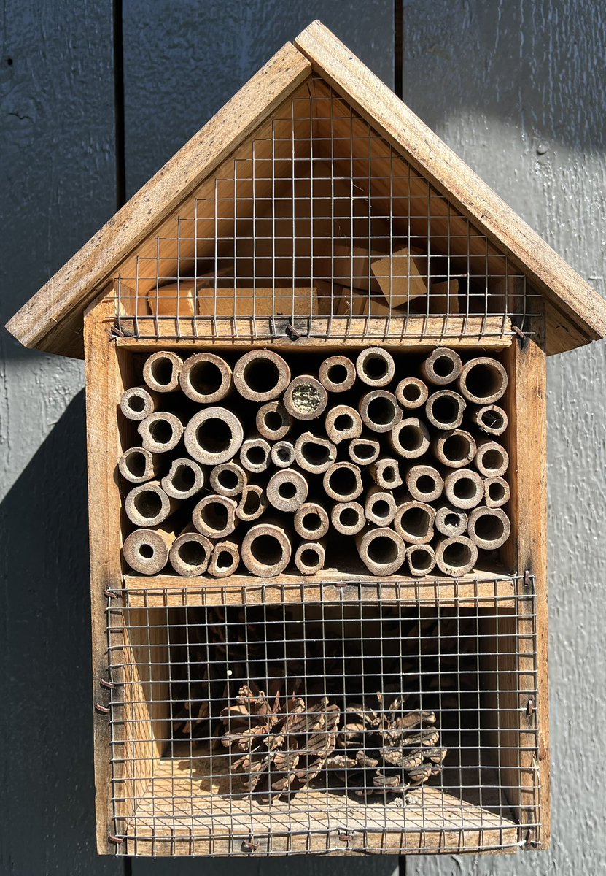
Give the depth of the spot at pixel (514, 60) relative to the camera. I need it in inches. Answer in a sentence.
I'd estimate 17.7 inches.
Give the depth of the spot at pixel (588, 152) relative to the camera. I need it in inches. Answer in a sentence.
I'd estimate 17.8 inches.
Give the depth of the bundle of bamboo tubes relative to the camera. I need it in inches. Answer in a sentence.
I'd estimate 13.7 inches.
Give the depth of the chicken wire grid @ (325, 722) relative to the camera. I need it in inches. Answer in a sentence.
I'd estimate 14.5 inches.
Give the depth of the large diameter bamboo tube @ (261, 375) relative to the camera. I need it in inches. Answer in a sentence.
I'd estimate 14.8 inches.
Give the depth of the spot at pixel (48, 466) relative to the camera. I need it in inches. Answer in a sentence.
I'd estimate 17.9 inches.
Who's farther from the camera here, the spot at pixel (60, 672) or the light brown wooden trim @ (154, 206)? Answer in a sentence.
I think the spot at pixel (60, 672).
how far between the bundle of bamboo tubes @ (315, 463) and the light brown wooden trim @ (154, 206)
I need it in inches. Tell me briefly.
Straight line: 3.9 inches.
